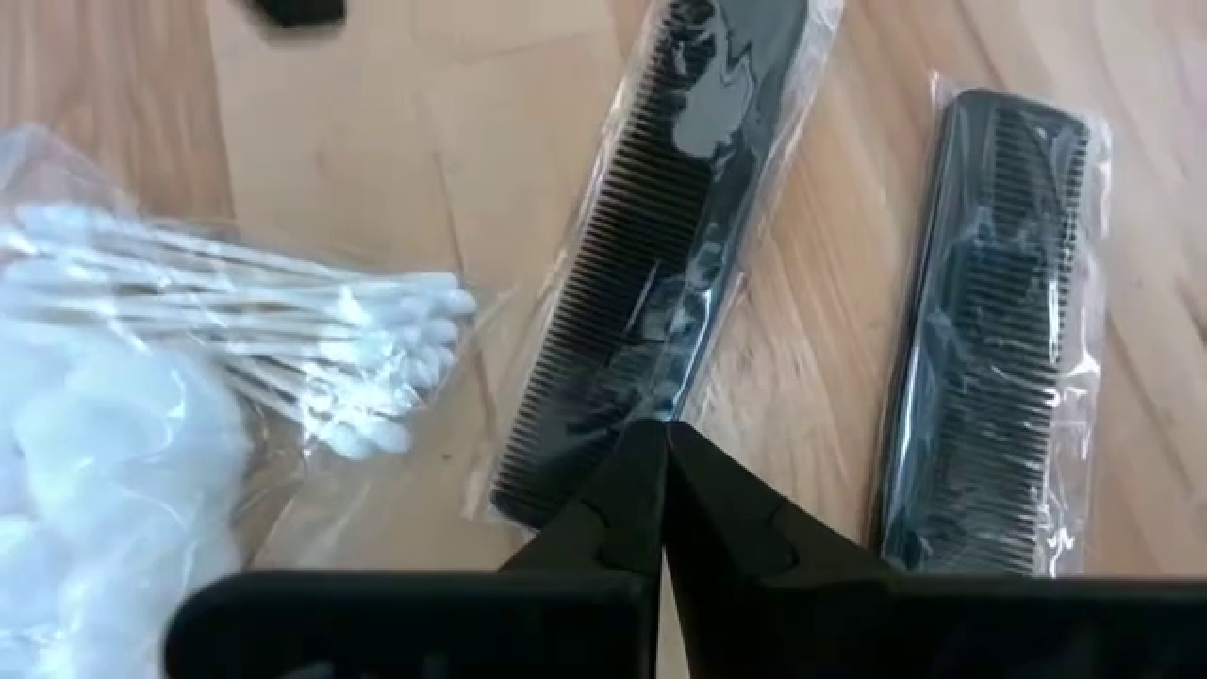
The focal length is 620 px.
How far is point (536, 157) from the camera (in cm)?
13.8
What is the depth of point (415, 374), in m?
0.127
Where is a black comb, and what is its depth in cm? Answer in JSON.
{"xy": [668, 208], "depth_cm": 13.0}
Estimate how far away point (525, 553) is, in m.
0.063
